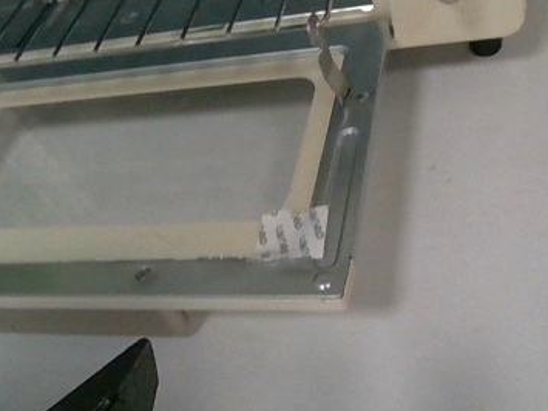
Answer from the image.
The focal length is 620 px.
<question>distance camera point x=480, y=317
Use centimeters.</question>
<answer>Its depth is about 23.3 cm.</answer>
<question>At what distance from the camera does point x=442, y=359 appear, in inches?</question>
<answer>Its depth is about 9.0 in.</answer>
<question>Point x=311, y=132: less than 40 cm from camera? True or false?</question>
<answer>true</answer>
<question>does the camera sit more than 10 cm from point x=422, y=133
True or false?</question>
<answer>true</answer>
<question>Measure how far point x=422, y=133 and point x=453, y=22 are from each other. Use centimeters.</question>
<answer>Straight line: 5.6 cm.</answer>
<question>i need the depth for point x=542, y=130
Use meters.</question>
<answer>About 0.283 m.</answer>
